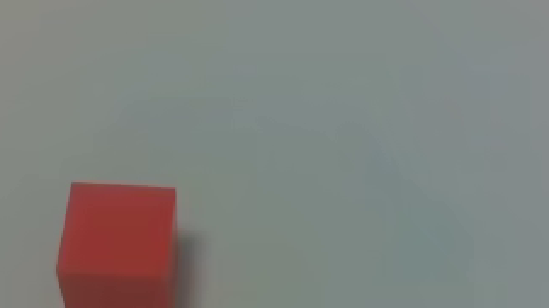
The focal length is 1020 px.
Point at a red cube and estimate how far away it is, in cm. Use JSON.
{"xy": [119, 256], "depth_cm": 37.6}
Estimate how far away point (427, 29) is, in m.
0.498
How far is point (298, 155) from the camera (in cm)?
45.1
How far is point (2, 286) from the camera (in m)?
0.409
